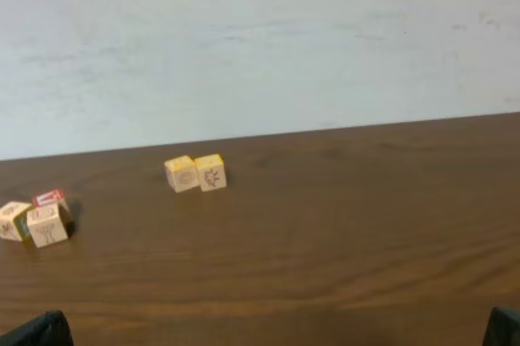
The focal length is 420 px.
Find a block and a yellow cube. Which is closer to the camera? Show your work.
Block: pixel (8, 218), depth ≈ 41.4 cm
Yellow cube: pixel (209, 163), depth ≈ 47.7 cm
Depths: 41.4 < 47.7
Closer: block
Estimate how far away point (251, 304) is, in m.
0.330
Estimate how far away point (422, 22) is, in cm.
52.6
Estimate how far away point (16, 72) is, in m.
0.549
